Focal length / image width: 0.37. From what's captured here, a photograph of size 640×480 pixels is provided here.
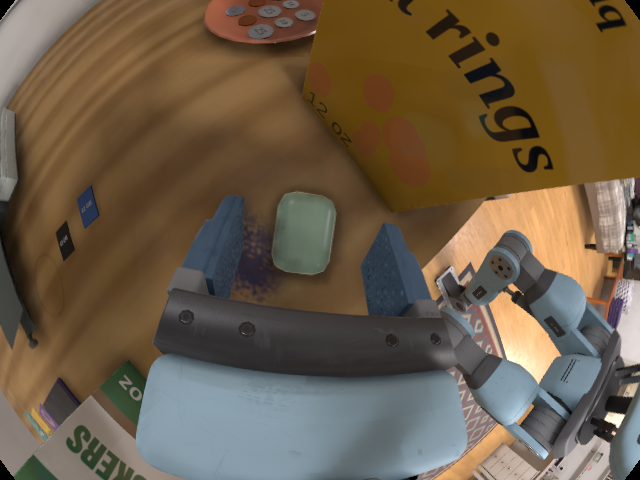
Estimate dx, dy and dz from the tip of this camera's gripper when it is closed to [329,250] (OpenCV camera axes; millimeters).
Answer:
(12, 10, 24)

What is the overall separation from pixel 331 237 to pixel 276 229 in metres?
0.037

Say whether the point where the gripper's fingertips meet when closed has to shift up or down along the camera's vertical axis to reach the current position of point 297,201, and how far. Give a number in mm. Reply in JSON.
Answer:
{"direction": "up", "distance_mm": 22}

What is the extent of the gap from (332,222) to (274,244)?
4.1cm

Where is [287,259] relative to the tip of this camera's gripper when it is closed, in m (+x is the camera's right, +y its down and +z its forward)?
(-0.015, 0.015, 0.015)

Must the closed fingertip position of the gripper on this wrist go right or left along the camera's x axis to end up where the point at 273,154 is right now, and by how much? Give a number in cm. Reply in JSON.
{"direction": "left", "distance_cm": 2.9}

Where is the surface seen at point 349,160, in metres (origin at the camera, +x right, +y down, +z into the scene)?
(0.023, -0.062, 0.175)

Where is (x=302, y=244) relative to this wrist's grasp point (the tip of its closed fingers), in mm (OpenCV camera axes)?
(-5, 5, 15)

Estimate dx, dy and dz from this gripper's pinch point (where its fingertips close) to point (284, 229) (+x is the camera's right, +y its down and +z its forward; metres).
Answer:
(-0.016, -0.004, 0.015)

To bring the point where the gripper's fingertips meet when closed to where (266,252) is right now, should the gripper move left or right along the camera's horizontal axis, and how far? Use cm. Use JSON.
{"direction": "left", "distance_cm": 3.3}

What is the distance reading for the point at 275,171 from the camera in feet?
0.543

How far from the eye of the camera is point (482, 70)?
0.155 feet

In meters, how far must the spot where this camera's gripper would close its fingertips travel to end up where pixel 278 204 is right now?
0.038

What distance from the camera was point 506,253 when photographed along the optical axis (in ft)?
1.708

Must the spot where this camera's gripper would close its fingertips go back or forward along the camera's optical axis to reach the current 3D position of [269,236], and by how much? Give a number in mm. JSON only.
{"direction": "forward", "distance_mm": 34}

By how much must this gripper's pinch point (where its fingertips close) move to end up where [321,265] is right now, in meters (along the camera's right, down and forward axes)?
(0.007, 0.019, 0.020)

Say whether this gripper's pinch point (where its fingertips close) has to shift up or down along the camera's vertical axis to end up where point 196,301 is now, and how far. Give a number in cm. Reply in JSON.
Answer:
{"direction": "down", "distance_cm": 2.0}

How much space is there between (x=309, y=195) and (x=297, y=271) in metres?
0.051

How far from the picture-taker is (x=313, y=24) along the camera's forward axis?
0.520 feet

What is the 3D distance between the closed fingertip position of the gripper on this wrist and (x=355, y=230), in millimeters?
57
